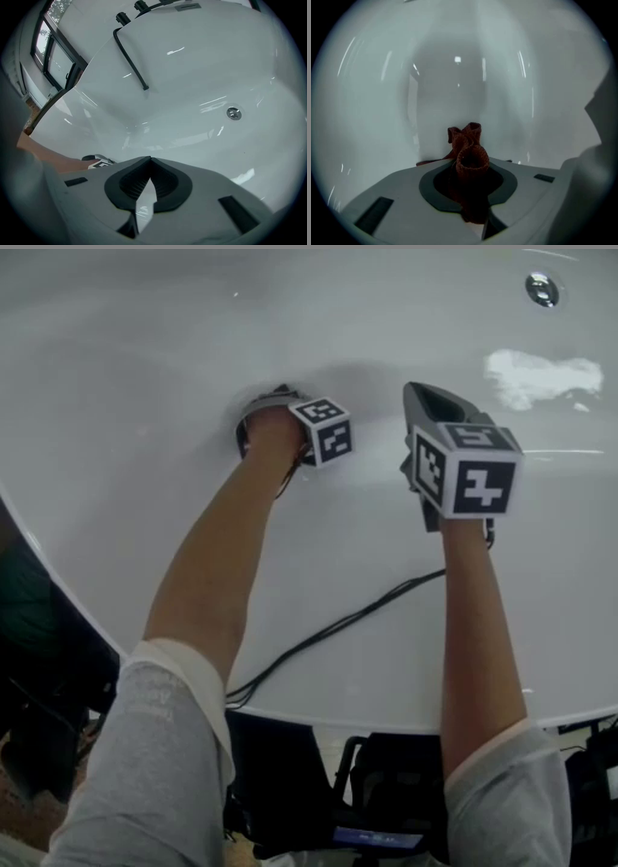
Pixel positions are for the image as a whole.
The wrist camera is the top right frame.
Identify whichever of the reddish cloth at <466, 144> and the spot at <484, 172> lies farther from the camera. The reddish cloth at <466, 144>.
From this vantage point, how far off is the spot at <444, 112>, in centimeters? 9.7 centimeters.
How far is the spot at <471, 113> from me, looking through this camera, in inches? 4.0 inches.
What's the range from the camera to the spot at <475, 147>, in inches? 3.4 inches.
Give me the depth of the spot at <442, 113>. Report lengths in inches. 3.8 inches.
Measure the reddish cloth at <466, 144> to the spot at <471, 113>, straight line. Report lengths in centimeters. 4.2 centimeters.
